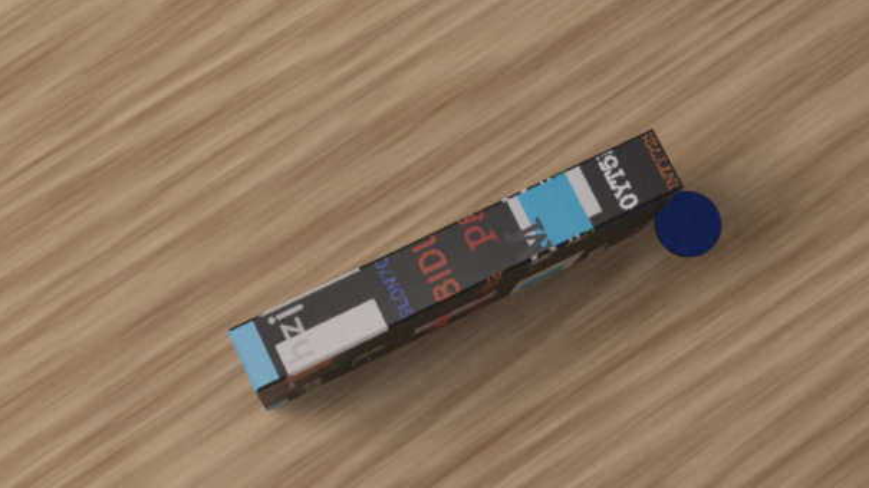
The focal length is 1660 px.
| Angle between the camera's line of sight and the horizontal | 80° |
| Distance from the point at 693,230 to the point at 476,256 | 9.6 cm |
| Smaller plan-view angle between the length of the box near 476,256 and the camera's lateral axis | 26° |
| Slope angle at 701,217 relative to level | 0° |
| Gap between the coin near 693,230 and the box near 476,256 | 0.5 cm |
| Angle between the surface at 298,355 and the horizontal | 0° |
